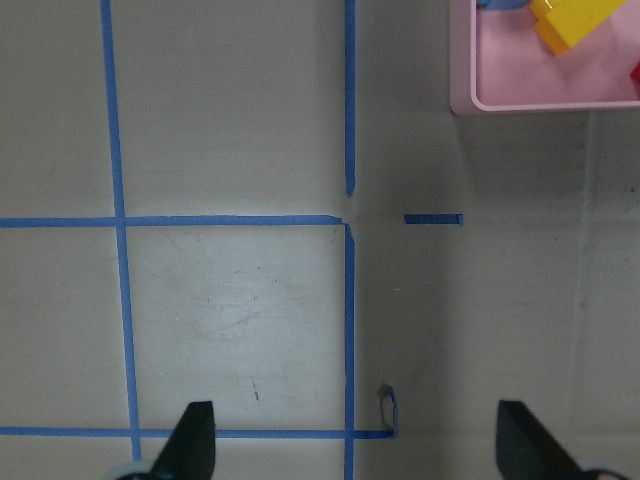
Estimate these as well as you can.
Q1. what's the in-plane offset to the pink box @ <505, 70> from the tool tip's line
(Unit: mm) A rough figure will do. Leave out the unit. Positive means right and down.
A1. (165, -191)

